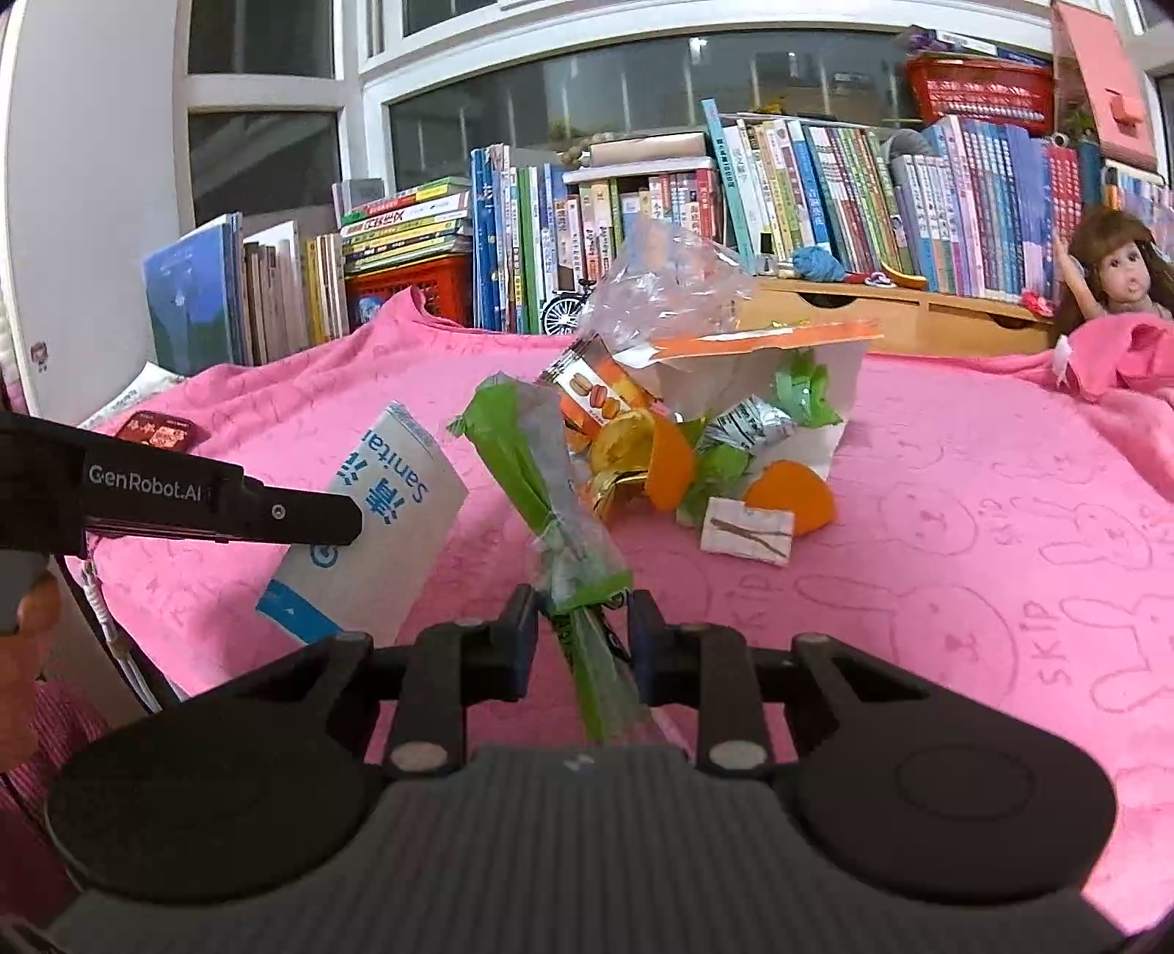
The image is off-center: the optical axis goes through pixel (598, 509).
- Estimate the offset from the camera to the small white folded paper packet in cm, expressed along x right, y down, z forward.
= 7.6, 2.8, 24.3
